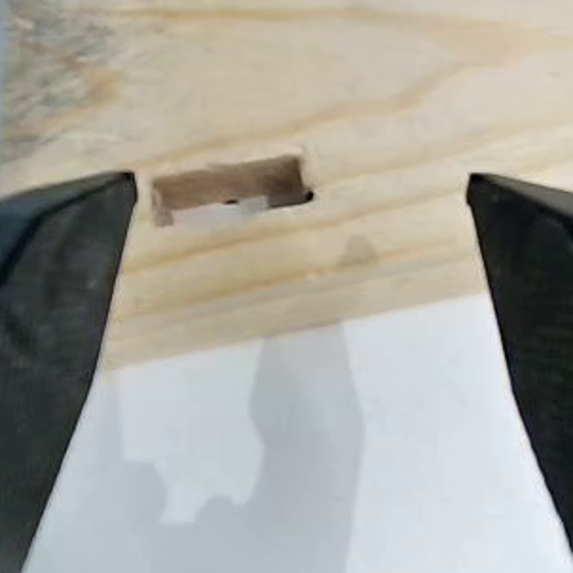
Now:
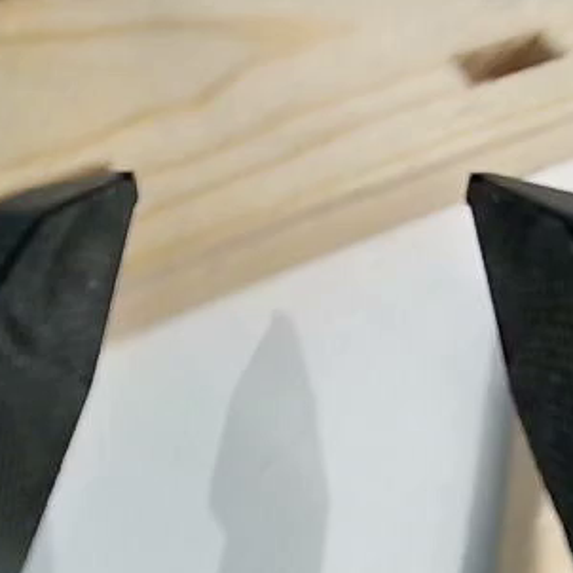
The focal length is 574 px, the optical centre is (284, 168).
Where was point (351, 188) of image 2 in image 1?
hidden
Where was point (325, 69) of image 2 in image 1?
[540, 85]
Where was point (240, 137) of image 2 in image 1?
[442, 150]
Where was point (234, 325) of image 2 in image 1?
[408, 350]
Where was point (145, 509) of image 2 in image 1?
[310, 529]
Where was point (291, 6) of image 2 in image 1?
[502, 8]
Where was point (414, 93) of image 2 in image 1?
out of view
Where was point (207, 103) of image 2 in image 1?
[408, 107]
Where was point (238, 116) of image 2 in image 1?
[441, 126]
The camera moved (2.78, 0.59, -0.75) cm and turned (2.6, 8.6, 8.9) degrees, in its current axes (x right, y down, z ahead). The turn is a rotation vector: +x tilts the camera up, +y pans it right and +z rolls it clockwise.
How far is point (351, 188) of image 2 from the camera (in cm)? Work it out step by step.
In image 1: hidden, so can't triangulate
Depth ≈ 14.2 cm
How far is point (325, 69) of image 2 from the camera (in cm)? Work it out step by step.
In image 1: (540, 85)
Lens distortion: small
Without the rotation = (540, 85) rotated by (-2.6, -8.6, -8.9) degrees = (429, 85)
Parallax in x = 429 - 325 = 104 px
Pixels from centre = 429 - 284 = 145 px
Depth = (focal length × move right - pixels from centre × move ahead) / parallax = (574 × 2.78 - 145 × (-0.75)) / 104 = (1595.72 - (-108.75)) / 104 = 1704.47 / 104 = 16.4 cm
